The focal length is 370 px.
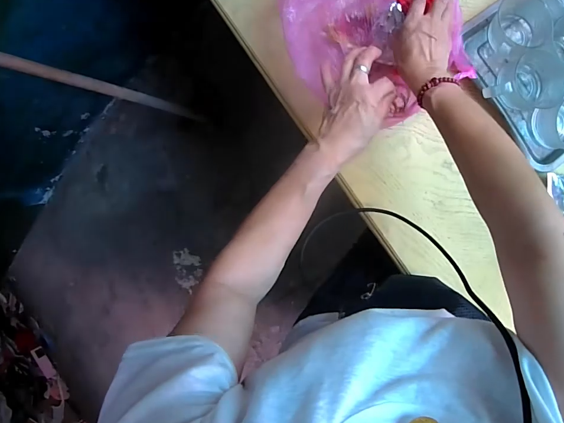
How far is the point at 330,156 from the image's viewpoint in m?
0.386

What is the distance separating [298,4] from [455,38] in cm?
21.1

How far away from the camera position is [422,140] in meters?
0.506

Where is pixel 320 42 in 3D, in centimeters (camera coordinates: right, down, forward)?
(5.0, -23.6, 46.9)

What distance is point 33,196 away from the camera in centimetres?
187.7

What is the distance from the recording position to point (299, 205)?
1.283ft

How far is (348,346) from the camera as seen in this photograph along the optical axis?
26.4cm

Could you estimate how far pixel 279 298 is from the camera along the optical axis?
1.536m

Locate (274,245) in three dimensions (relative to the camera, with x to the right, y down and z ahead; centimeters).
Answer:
(-0.9, 3.7, 39.6)

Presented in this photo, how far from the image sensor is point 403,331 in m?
0.288

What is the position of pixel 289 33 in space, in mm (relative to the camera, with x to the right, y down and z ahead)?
(5, -239, 451)

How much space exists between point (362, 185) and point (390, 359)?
1.106ft

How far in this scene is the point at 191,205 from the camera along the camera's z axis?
1675 millimetres

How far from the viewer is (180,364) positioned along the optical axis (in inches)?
9.52
